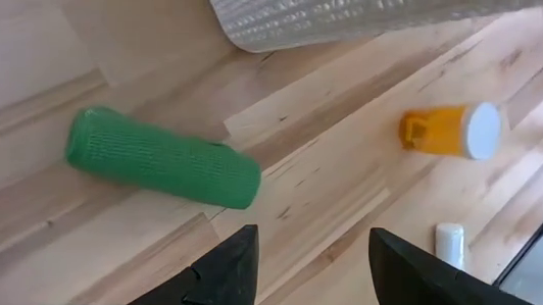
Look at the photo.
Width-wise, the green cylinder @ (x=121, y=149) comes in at 31 mm.
